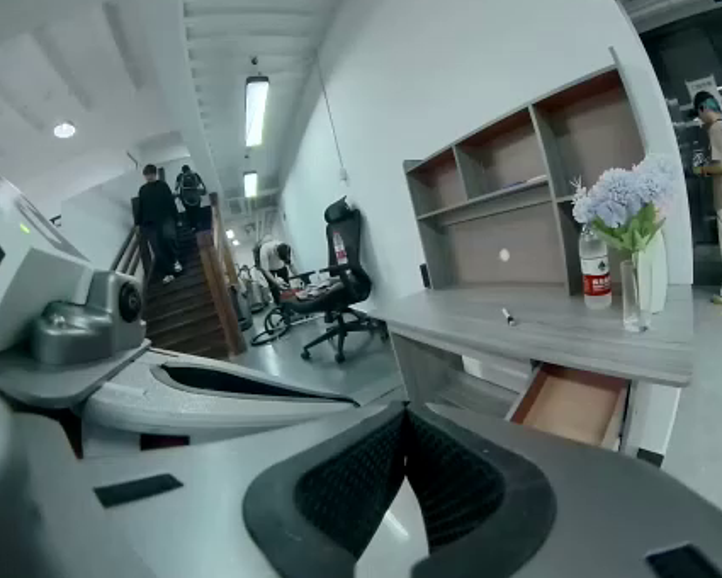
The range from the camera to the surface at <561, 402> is 39.8 centimetres.
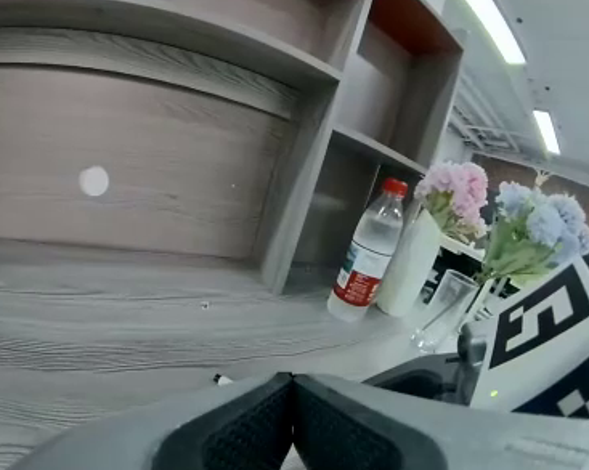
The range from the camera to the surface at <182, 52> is 28.6 centimetres.
